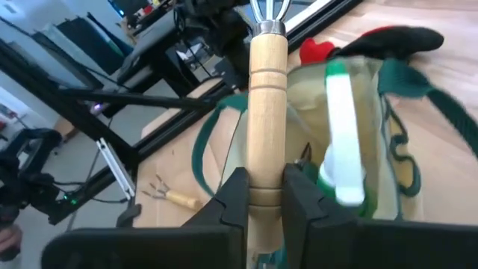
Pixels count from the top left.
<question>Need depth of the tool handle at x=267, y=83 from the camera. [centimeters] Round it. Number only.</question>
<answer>10</answer>
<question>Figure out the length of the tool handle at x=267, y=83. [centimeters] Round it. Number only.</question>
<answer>8</answer>
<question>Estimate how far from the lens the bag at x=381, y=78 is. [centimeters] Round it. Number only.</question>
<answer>15</answer>
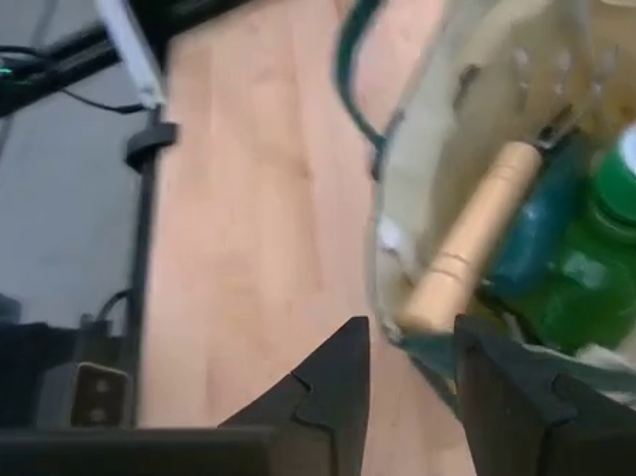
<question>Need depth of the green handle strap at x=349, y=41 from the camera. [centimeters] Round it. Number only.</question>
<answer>22</answer>
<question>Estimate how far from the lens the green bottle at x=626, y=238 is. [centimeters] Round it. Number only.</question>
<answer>16</answer>
